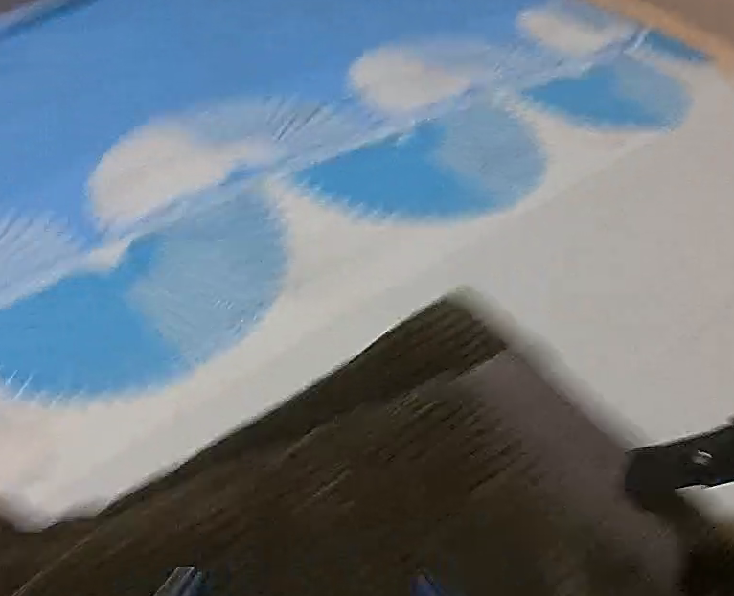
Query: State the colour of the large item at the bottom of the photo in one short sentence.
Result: It is dark brown.
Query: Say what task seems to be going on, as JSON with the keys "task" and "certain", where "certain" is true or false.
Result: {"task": "handling a piece of cloth or similar soft item on a patterned surface", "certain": false}
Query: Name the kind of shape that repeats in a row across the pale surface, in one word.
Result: Semicircles
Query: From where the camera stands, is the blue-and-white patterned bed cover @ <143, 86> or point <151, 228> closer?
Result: point <151, 228>
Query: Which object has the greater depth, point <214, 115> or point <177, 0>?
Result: point <177, 0>
